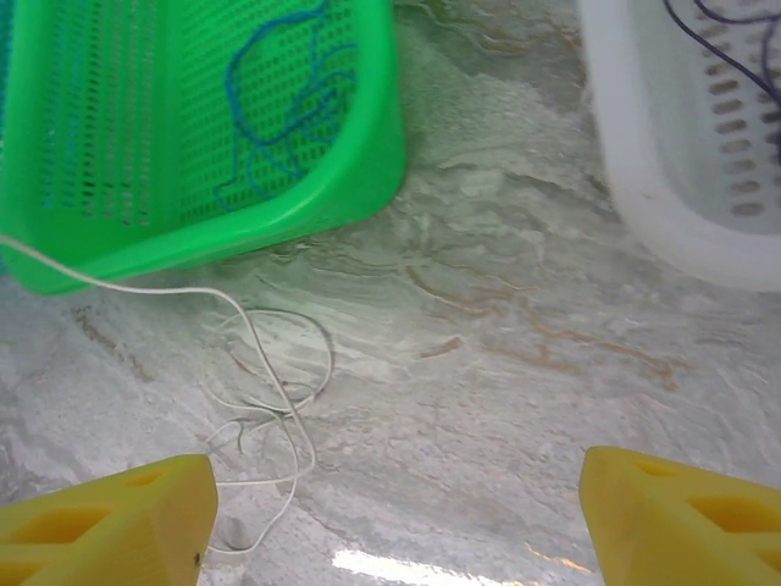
Report the distance the white basket at (687, 128) lies ahead of the fingertips along the gripper's heading.
Answer:
approximately 152 millimeters
Report the distance the green plastic basket at (120, 131) lies ahead of the fingertips along the gripper's heading.
Answer:
approximately 291 millimeters
Lateral offset, tool tip to the green plastic basket at (120, 131)?
Answer:
left: 197 millimeters
Alignment to the white basket at (687, 128), two components please: lateral and vertical.
Answer:
right: 132 millimeters, up: 49 millimeters
The green plastic basket at (120, 131): does the gripper go up or down in its camera picture to point straight at it?
Answer:
up
